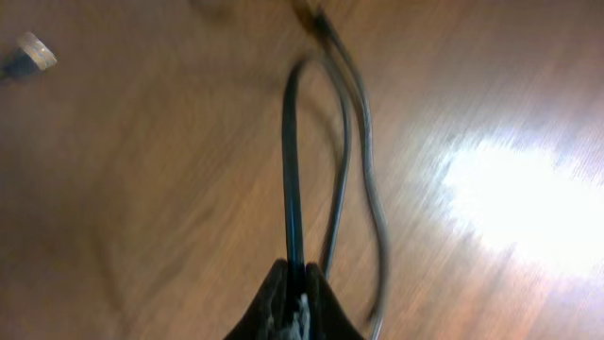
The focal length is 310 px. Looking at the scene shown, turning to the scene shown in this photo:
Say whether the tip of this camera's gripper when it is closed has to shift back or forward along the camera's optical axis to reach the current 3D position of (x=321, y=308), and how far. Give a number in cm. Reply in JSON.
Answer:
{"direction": "back", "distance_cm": 3.0}

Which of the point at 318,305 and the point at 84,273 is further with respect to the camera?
the point at 84,273

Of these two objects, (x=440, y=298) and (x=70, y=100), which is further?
(x=440, y=298)

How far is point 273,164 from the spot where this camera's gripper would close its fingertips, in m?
0.163

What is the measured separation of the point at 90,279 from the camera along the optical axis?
24.5 centimetres

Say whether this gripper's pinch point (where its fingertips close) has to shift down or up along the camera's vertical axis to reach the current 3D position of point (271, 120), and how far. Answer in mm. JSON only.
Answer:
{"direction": "up", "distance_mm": 74}

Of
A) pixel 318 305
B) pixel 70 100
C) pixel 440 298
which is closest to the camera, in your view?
pixel 318 305

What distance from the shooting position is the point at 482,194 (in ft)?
0.860

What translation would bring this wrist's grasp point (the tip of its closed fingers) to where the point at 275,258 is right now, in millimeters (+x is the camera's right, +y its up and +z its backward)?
(-20, -39, -158)

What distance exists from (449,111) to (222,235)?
0.217 meters

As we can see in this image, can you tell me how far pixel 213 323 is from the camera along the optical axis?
25.2 centimetres

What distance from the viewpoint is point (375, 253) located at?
25.8cm

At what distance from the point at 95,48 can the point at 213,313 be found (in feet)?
0.767

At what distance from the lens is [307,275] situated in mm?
82

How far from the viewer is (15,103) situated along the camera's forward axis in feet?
0.783

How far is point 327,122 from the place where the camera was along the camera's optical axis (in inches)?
9.98

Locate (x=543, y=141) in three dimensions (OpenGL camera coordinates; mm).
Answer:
(213, 24, -264)

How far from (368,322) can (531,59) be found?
266mm

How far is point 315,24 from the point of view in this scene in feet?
0.825

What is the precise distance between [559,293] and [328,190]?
226 millimetres

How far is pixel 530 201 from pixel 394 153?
0.130 m

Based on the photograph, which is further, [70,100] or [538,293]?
[538,293]

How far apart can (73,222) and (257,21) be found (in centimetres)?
22.0

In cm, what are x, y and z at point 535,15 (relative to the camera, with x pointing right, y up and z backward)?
(20.4, 13.2, -26.1)

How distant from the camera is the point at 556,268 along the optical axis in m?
0.268

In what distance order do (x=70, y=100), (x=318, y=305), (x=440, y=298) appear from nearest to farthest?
(x=318, y=305) < (x=70, y=100) < (x=440, y=298)

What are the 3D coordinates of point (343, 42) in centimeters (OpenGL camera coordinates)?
(3.7, 10.5, -25.2)
